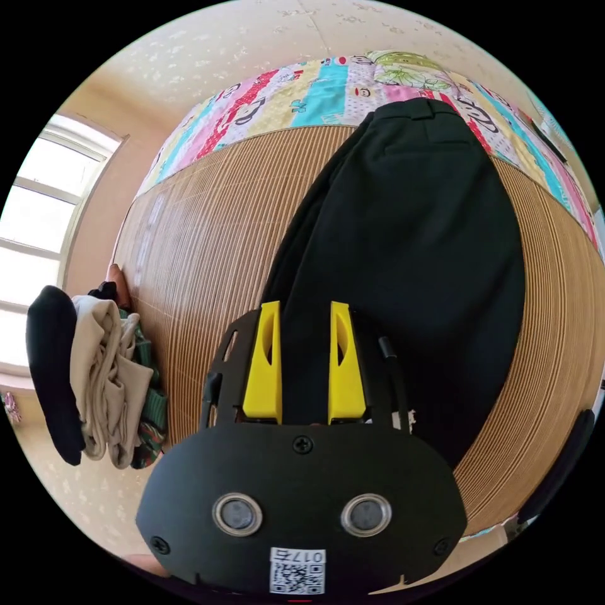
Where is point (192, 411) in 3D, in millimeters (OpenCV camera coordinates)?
(-215, 195, 268)

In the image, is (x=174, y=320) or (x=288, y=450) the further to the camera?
(x=174, y=320)

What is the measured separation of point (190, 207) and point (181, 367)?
1.139ft

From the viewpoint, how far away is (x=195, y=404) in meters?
0.266

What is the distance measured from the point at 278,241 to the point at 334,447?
238 mm

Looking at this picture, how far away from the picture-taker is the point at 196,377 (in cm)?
26.8

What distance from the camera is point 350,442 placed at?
1.76 inches

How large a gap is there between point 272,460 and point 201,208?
42.0cm

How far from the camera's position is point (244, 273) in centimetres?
24.9

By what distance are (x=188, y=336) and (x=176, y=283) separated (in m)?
0.116

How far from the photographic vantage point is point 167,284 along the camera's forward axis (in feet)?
1.039

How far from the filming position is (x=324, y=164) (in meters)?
0.222

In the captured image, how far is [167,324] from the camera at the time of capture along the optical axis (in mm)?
305

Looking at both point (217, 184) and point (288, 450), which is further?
point (217, 184)

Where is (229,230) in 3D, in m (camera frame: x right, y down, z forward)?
(-0.127, -0.132, 0.268)

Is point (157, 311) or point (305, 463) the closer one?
point (305, 463)

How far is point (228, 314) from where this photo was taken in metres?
0.253
